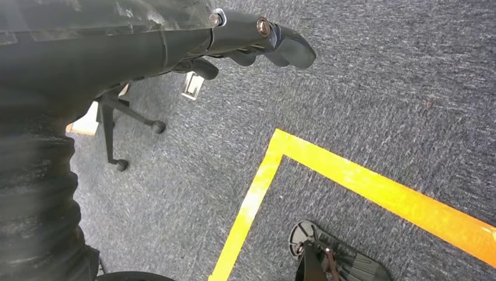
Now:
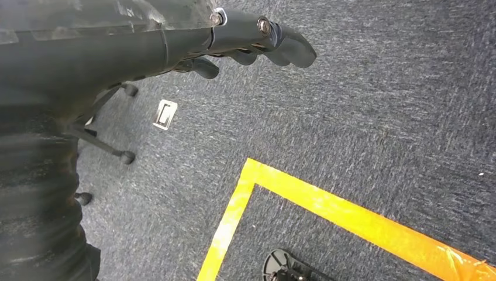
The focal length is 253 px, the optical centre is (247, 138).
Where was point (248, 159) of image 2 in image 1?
[276, 130]
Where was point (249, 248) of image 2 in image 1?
[276, 218]
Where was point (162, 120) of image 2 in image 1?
[190, 90]
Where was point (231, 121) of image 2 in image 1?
[260, 91]
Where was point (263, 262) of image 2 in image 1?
[290, 232]
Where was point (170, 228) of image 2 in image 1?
[200, 195]
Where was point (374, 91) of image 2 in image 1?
[420, 55]
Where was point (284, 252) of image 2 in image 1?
[311, 224]
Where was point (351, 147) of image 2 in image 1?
[389, 119]
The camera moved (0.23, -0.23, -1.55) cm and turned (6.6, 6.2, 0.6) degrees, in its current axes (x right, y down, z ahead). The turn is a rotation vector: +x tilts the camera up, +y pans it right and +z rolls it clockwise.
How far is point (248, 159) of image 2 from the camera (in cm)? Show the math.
Same point in image 1: (276, 130)
Lens distortion: small
With the camera's turn undone = (276, 130) rotated by (-6.6, -6.2, -0.6) degrees = (249, 159)
Shift in x = 249 - 248 = 1 px, too small to triangulate
Depth ~ 79.1 cm
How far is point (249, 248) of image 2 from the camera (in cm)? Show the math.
Same point in image 1: (276, 218)
Lens distortion: small
With the camera's turn undone = (276, 218) rotated by (-6.6, -6.2, -0.6) degrees = (250, 251)
Shift in y = 251 - 248 = 3 px, too small to triangulate
Depth ~ 70.8 cm
